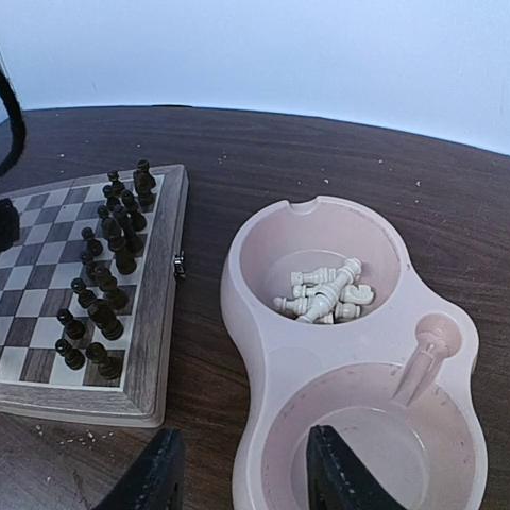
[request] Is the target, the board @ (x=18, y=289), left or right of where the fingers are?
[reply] Left.
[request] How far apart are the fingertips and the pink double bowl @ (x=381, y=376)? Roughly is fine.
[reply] Around 141 mm.
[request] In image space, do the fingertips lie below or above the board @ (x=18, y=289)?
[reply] Below.
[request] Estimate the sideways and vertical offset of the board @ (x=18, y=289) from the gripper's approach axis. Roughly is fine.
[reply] Left by 214 mm and down by 65 mm.
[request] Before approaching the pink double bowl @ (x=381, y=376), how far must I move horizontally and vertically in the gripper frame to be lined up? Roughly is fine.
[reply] Right by 85 mm and down by 64 mm.
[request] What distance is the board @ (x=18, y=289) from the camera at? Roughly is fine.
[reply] Around 299 mm.
